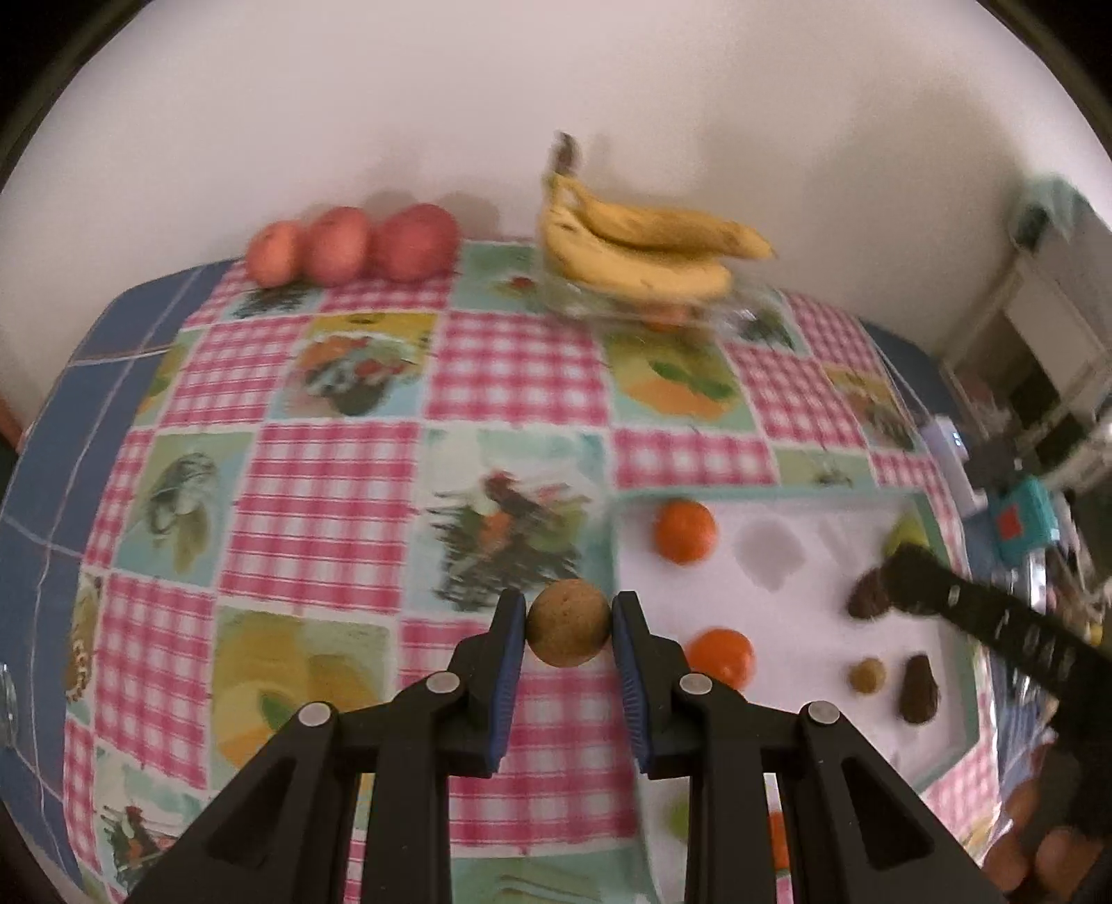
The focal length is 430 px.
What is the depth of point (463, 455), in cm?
25.8
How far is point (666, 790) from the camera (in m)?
0.18
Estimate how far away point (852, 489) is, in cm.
27.9
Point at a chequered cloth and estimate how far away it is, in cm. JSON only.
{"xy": [322, 510], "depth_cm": 22.9}
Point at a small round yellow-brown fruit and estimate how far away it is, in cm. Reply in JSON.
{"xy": [569, 616], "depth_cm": 11.1}
